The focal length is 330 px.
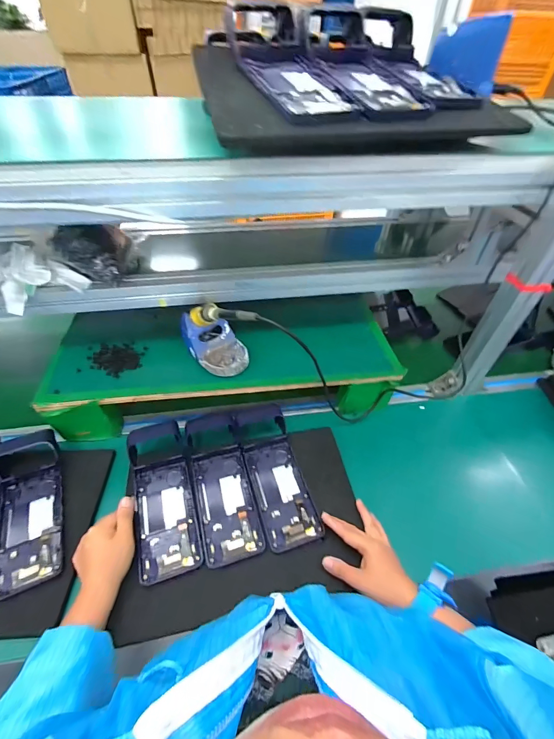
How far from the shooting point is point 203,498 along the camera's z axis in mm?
493

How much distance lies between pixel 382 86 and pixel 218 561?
615 millimetres

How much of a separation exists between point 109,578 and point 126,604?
1.46 inches

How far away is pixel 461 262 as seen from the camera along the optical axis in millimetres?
611

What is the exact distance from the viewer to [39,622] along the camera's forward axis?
39.1cm

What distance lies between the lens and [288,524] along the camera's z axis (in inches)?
18.36

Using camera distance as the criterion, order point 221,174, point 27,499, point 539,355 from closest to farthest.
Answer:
point 221,174 → point 27,499 → point 539,355

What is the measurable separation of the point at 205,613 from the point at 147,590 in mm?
77

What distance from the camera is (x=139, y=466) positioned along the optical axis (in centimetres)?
51.8

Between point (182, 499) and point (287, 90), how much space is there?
1.747 ft

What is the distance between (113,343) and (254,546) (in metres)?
0.41

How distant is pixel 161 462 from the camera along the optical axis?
1.726ft

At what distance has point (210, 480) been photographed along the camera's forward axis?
1.680 ft

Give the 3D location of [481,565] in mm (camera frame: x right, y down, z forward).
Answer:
(385, 369, 622)

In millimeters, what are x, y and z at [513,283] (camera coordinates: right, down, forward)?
(361, -131, 502)

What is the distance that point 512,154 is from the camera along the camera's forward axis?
406 millimetres

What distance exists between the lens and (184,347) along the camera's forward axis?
1.928ft

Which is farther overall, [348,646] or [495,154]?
[495,154]

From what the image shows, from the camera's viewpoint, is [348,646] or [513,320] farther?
[513,320]

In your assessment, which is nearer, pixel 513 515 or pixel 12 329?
pixel 513 515

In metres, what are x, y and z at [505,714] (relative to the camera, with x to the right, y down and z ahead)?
(0.127, 0.191, 0.182)

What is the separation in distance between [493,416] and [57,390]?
77.4 cm

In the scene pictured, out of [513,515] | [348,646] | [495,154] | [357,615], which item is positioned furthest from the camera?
[513,515]
